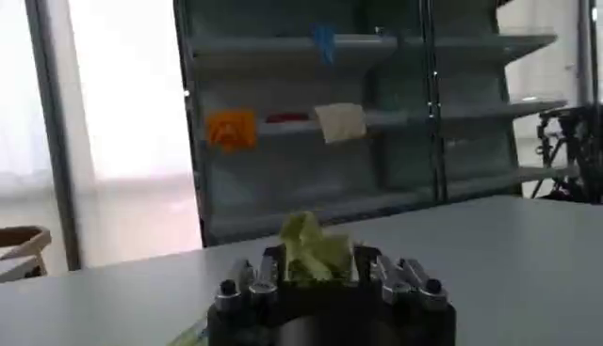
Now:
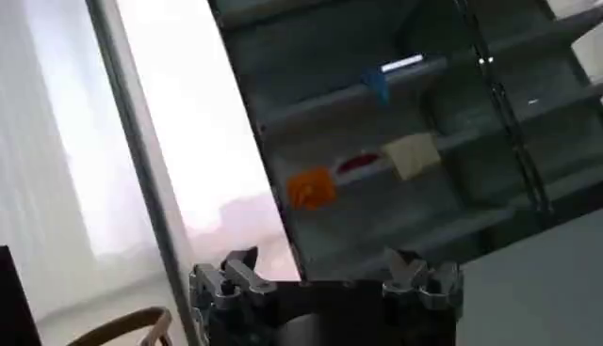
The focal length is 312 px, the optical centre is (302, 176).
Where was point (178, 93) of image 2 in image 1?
out of view
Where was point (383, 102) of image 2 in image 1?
[327, 62]
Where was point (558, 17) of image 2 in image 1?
[500, 33]
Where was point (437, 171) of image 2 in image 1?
[362, 150]
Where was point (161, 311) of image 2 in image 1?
[39, 230]
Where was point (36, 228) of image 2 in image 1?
out of view
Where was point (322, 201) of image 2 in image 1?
[239, 145]
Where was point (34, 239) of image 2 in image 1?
out of view
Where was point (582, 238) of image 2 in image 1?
[452, 216]
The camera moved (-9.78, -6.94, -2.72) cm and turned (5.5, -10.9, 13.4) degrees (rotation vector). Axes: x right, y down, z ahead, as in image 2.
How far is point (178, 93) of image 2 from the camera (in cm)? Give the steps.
Match in image 1: out of view, so can't triangulate
Depth ≈ 182.4 cm
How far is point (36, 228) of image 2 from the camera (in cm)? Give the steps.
Match in image 1: out of view, so can't triangulate
Depth ≈ 173.2 cm
